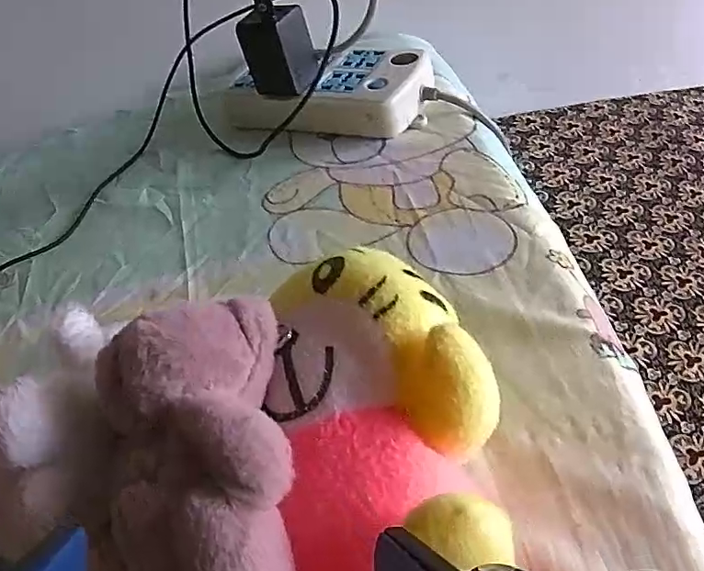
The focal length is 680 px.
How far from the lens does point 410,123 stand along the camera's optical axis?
1.672ft

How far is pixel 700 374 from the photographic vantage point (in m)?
0.459

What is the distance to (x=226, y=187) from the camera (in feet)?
1.633

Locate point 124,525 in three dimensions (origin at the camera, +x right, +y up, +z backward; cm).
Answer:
(-7.4, -7.9, -20.7)

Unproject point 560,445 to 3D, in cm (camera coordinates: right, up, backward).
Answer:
(9.6, -7.0, -29.5)

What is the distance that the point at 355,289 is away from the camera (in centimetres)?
26.0

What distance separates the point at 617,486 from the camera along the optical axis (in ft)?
0.901

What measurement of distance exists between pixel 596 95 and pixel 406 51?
1.037 feet

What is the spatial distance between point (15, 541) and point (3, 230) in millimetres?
368

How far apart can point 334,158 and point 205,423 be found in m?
0.325

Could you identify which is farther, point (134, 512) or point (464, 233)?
point (464, 233)

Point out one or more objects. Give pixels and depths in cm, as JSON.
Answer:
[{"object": "yellow tiger toy", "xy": [402, 407], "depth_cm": 23.9}, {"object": "mauve bear", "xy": [197, 453], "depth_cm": 20.3}]

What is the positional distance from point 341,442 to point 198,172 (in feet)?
1.131

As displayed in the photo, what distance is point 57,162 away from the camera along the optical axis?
59.3cm

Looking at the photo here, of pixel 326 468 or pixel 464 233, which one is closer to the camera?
pixel 326 468

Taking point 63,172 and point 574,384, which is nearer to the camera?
point 574,384

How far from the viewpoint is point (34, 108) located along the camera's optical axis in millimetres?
623

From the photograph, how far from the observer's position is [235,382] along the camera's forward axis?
23.0 cm
